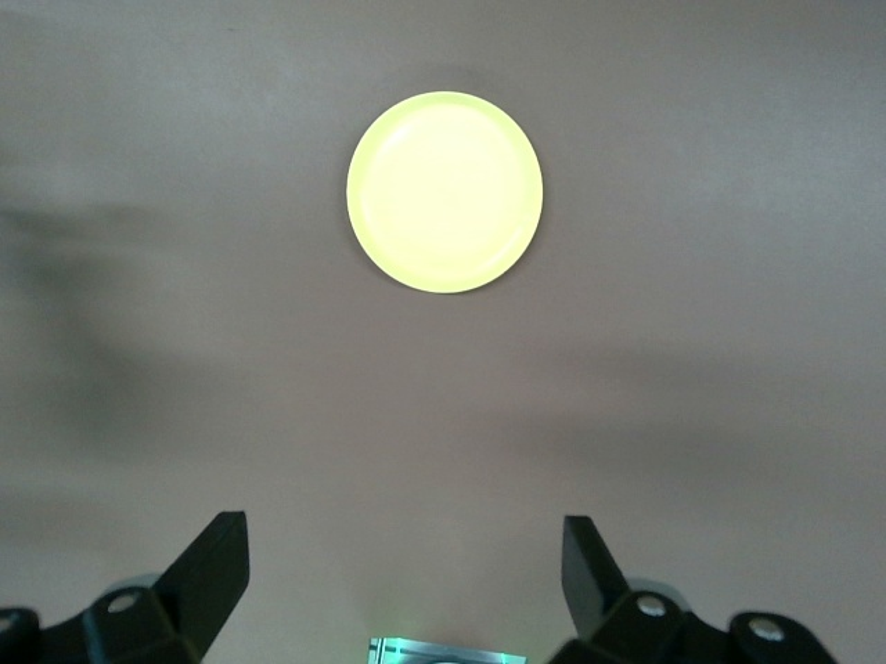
Q: How far does the hand need to go straight ahead to be even with the yellow plate seen at (445, 176)?
Options: 37 centimeters | 81 centimeters | 178 centimeters | 391 centimeters
A: 37 centimeters
Q: Estimate the sideways and vertical offset of the yellow plate seen at (445, 176) from the gripper's line of sight.
Options: right by 1 centimeter and up by 17 centimeters | right by 1 centimeter and down by 17 centimeters
A: right by 1 centimeter and up by 17 centimeters
